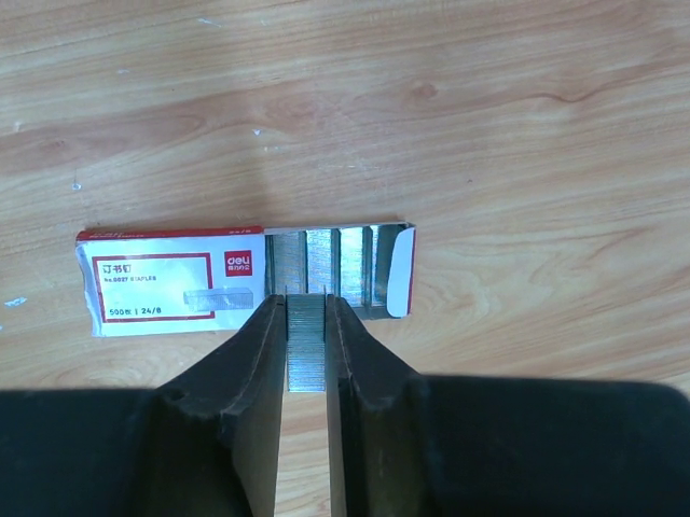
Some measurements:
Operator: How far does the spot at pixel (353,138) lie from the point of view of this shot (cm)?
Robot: 17.5
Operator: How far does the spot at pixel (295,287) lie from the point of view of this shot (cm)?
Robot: 18.5
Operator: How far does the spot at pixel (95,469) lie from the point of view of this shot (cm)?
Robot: 2.9
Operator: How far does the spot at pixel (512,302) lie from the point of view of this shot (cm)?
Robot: 21.2
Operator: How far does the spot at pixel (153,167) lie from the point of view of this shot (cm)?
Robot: 16.4
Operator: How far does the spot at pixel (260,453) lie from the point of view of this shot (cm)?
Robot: 8.0
